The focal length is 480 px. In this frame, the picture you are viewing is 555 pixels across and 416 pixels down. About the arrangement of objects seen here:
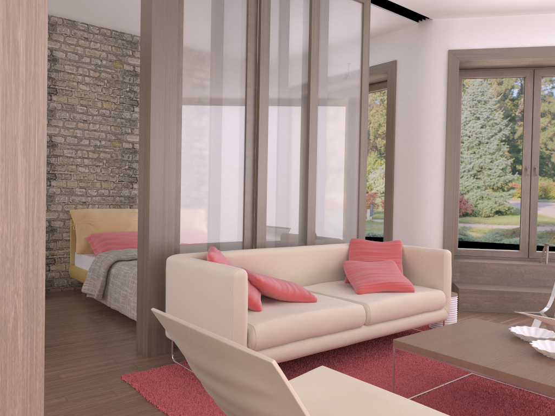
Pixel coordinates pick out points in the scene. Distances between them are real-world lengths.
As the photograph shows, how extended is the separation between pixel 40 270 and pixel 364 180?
4526mm

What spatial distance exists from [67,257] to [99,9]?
2.90m

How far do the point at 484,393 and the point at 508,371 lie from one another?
0.79 metres

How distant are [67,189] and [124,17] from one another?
2.14 m

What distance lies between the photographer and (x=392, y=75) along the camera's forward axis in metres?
5.93

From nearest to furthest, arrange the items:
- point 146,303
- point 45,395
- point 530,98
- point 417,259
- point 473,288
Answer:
point 45,395, point 146,303, point 417,259, point 473,288, point 530,98

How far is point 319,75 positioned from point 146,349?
9.15 feet

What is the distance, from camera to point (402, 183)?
230 inches

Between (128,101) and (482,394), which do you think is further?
(128,101)

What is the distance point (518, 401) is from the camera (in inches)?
109

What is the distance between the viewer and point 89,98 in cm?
592

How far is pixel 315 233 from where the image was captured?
447 centimetres

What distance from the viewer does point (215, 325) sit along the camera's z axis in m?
2.83

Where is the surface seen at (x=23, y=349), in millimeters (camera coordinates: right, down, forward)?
(-262, 146, 499)

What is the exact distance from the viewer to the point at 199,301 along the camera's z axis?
117 inches

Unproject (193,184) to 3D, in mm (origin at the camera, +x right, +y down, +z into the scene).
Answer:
(-660, -185, 3774)

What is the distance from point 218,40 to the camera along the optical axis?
3886mm

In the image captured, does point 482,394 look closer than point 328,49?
Yes

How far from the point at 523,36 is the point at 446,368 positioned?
3955 mm

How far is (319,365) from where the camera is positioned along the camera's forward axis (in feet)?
10.9

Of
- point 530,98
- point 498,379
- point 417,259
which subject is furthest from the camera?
point 530,98

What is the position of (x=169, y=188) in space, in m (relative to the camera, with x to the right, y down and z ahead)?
(-0.79, -0.14, 3.52)

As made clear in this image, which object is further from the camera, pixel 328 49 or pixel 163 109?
pixel 328 49
